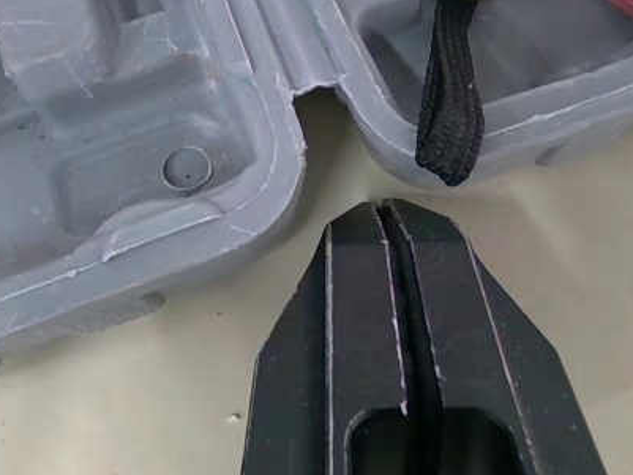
Input: Checking: how far is the point at column 16, row 235 from my camera right now?
(A) 0.099 metres
(B) 0.054 metres
Output: (A) 0.099 metres
Input: In terms of distance to the camera, which is greater: the point at column 319, row 190 or the point at column 537, row 108?
(A) the point at column 537, row 108
(B) the point at column 319, row 190
Output: (B) the point at column 319, row 190
Input: Could you estimate how far the black strap at column 447, row 109 is from the camera?
(A) 0.083 metres
(B) 0.134 metres
Output: (A) 0.083 metres
Input: How much distance separates the camera from the point at column 95, row 220?
(A) 0.340 metres
(B) 0.184 metres
(C) 0.628 metres
(D) 0.100 metres
Output: (D) 0.100 metres
Input: Next, the distance between the point at column 204, row 370 and the black strap at column 447, row 109.
(A) 0.026 metres
(B) 0.053 metres
Output: (B) 0.053 metres
